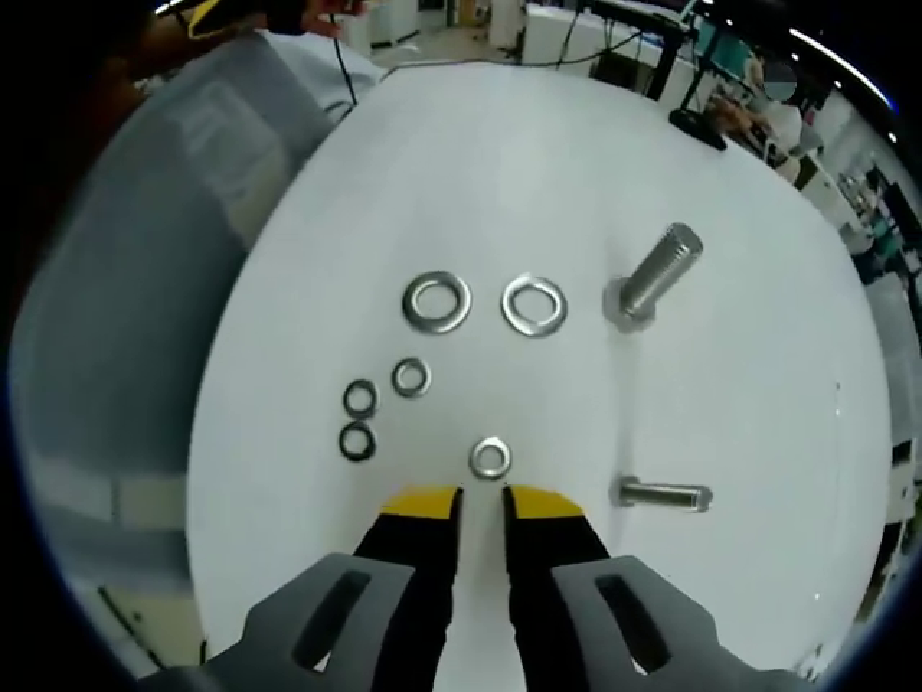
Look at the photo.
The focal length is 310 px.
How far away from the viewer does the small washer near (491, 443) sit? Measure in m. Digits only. 0.134
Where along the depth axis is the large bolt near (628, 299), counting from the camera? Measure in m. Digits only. 0.142
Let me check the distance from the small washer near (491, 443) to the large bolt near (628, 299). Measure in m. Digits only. 0.100
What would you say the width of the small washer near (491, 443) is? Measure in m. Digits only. 0.019
